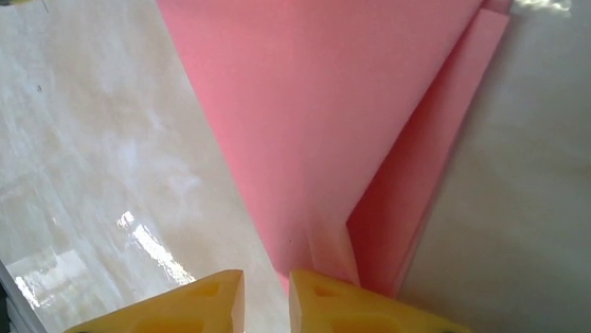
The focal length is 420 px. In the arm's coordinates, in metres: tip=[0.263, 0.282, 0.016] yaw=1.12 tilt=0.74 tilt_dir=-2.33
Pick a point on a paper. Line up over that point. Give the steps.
Paper: pixel (351, 64)
Going straight down, the gripper lands at: (292, 273)
Error right in the image ~ 0.015 m
Error up in the image ~ 0.050 m
Image right, in the arm's axes = (cos(yaw), sin(yaw)) = (cos(1.12), sin(1.12)) = (0.436, 0.900)
Image up, in the arm's axes = (-sin(yaw), cos(yaw)) = (-0.900, 0.436)
Move = error right * image right + error up * image up = 0.015 * (0.436, 0.900) + 0.050 * (-0.900, 0.436) = (-0.038, 0.035) m
Goal = tip + move = (0.263, 0.282) + (-0.038, 0.035) = (0.225, 0.317) m
Distance to move = sqrt((-0.038)**2 + 0.035**2) = 0.052 m
Lined up already (within 0.02 m)? 0.052 >= 0.02, so no
